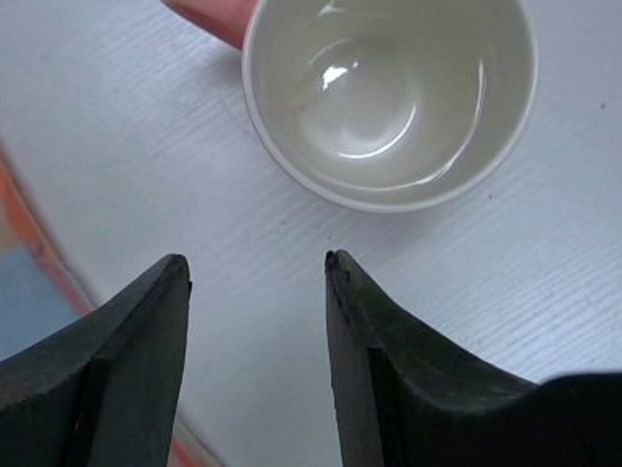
Is a pink ceramic mug in the frame? True or false? True
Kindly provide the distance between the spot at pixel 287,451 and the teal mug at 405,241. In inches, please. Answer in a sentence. I can't tell, because I don't see any teal mug.
Any flat white dinner table in view? True or false? True
